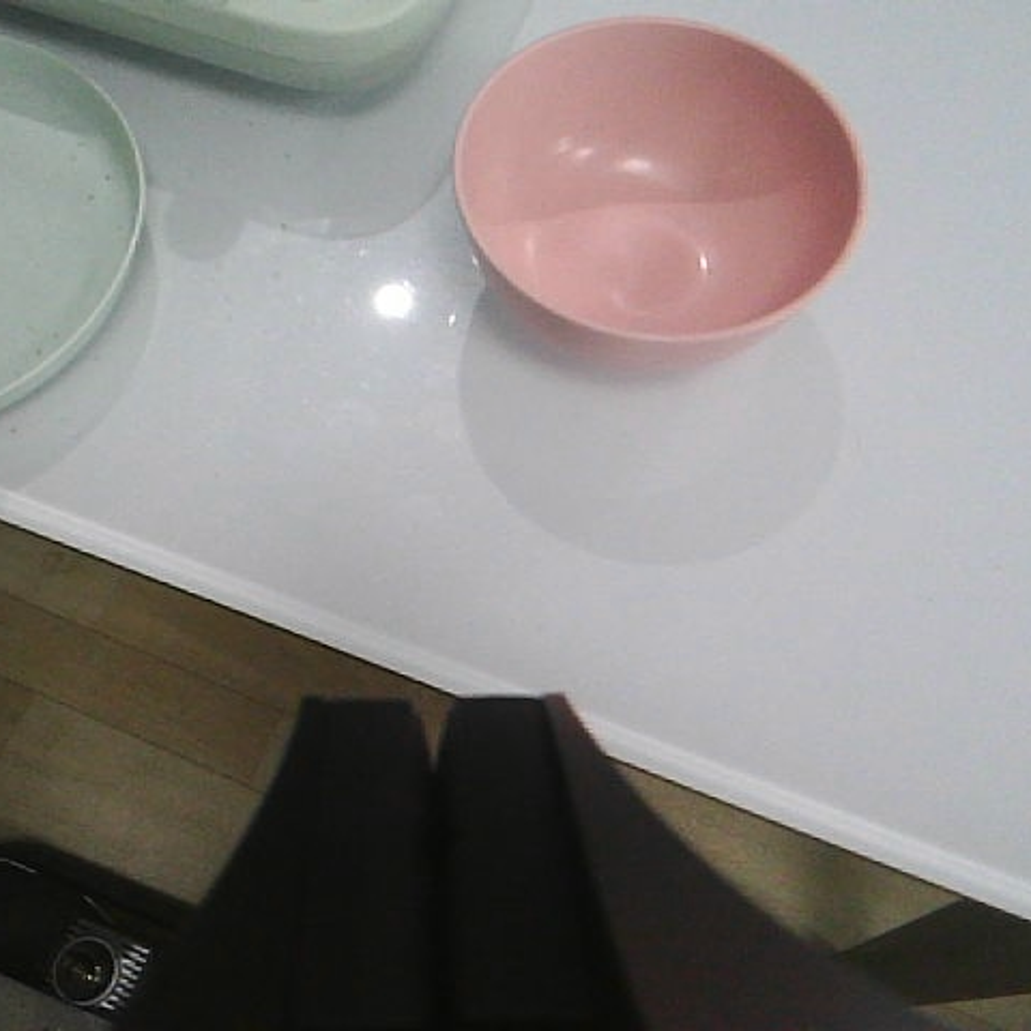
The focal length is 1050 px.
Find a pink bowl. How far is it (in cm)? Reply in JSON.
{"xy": [662, 183], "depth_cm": 40.0}
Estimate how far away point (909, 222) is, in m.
0.412
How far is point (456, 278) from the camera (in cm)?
40.5
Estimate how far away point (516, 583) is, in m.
0.354
